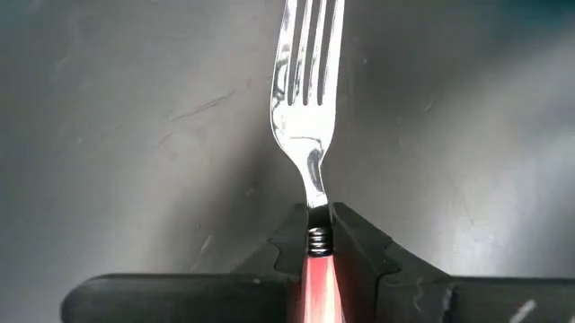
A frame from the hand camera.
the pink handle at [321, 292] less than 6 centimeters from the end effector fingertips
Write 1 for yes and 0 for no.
1
